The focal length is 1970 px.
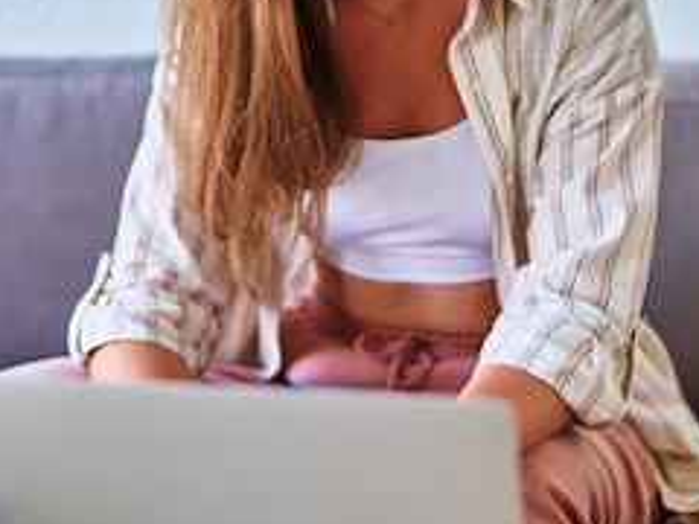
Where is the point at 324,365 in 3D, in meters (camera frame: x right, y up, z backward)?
(-0.02, -0.10, -1.87)

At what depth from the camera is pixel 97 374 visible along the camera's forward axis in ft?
5.69

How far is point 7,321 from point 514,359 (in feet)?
2.62

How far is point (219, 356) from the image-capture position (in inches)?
76.2

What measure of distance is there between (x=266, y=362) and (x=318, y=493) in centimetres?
91

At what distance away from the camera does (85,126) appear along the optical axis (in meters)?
2.27

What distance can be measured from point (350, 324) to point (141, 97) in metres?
0.49

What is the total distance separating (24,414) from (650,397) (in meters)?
0.92

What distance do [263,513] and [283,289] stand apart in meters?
0.86

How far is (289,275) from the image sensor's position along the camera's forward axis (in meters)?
1.94

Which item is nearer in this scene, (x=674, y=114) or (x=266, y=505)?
(x=266, y=505)

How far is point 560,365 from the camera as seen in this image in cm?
161

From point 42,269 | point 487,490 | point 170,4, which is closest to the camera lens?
point 487,490

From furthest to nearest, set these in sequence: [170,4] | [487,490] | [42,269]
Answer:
[42,269], [170,4], [487,490]

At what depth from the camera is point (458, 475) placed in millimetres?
1006

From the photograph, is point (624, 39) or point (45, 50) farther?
point (45, 50)

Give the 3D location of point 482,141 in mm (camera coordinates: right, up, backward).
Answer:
(119, 109, -1772)

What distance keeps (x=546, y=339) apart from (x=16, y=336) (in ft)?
2.66

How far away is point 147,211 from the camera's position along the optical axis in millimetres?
1807

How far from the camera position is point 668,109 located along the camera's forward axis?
2280mm

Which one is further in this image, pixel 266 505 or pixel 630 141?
pixel 630 141

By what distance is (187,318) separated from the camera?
1.80 m

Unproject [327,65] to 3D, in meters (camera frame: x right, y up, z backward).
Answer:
(-0.02, 0.18, -1.79)
